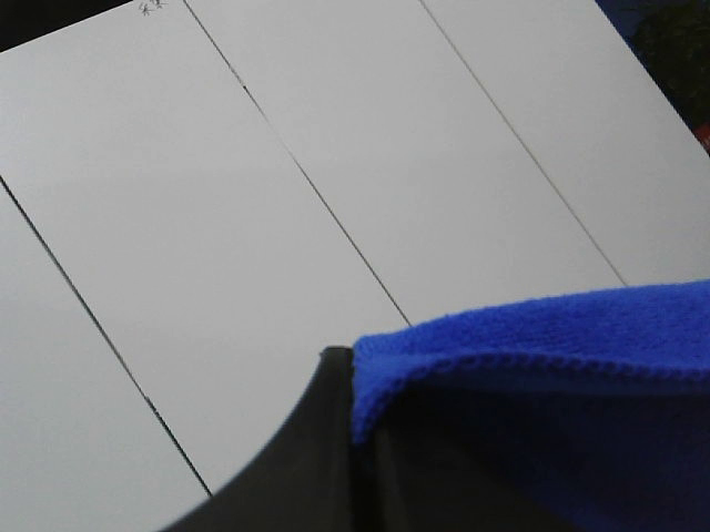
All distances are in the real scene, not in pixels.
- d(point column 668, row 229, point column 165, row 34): 96.8 centimeters.
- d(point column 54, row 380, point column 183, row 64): 50.0 centimeters.
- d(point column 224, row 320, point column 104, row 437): 21.1 centimeters.
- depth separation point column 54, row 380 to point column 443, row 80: 28.6 centimeters.
